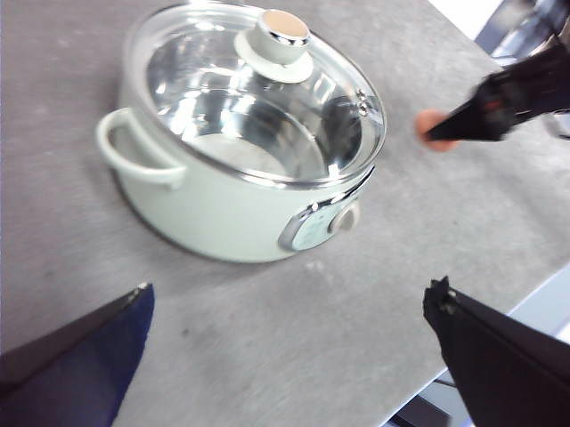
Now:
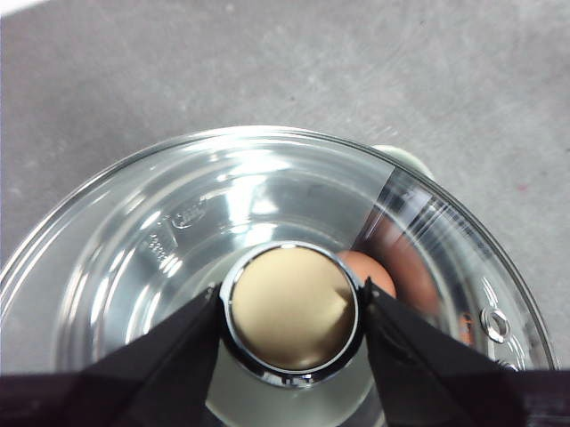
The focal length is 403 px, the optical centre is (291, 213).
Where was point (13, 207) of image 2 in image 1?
[50, 49]
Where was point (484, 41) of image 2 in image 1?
[408, 72]
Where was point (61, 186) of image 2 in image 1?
[90, 48]
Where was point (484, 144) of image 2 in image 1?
[399, 122]
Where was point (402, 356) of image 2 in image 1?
on the gripper
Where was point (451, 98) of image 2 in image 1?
[381, 92]
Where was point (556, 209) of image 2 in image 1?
[441, 168]
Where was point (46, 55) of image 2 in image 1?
out of view
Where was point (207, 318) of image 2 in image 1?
on the gripper
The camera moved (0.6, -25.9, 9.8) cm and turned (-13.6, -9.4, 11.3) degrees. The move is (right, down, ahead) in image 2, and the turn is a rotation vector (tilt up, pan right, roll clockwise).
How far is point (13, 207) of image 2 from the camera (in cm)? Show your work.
Same point in image 1: (50, 49)
Lens distortion: small
Corrected for the turn = (50, 49) rotated by (13.6, 9.4, -11.3) degrees = (74, -6)
Shift in y = -6 - 207 = -213 px
Pixels from centre = -6 - 213 = -219 px
Depth = (focal length * move down - pixels from centre * move ahead) / shift = (403 * (-25.9) - (-219) * 9.8) / (-213) = (-10437.7 - (-2146.2)) / (-213) = -8291.5 / (-213) = 38.9 cm
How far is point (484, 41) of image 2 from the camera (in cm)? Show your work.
Same point in image 1: (408, 72)
Lens distortion: small
Corrected for the turn = (408, 72) rotated by (13.6, 9.4, -11.3) degrees = (458, -94)
Shift in y = -94 - 41 = -135 px
Pixels from centre = -94 - 213 = -307 px
Depth = (focal length * move down - pixels from centre * move ahead) / shift = (403 * (-25.9) - (-307) * 9.8) / (-135) = (-10437.7 - (-3008.6)) / (-135) = -7429.1 / (-135) = 55.0 cm
